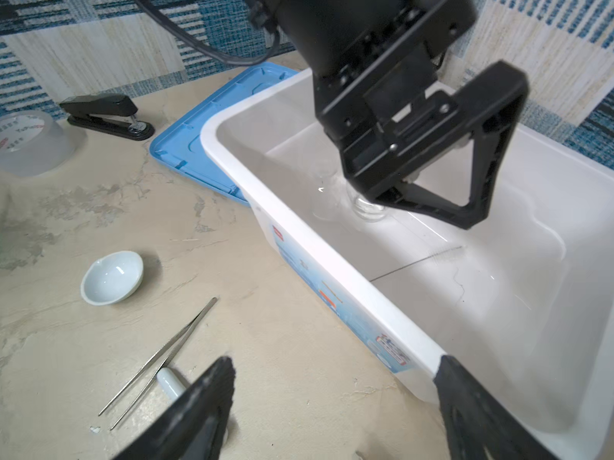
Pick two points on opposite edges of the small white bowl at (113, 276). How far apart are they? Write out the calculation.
Real span ≈ 5.7 cm
Edges: (101, 258), (122, 299)
Span in the image = √((122 - 101)² + (299 - 258)²) = 46 px
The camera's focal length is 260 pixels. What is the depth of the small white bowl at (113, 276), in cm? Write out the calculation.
Distance from the camera = focal length × real span / span in the image = 260 × 5.7 / 46 = 32.2 cm
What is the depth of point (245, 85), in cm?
55.7
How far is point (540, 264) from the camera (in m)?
0.287
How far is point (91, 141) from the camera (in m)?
0.452
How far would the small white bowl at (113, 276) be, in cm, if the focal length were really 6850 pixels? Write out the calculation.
Distance from the camera = focal length × real span / span in the image = 6850 × 5.7 / 46 = 848.8 cm
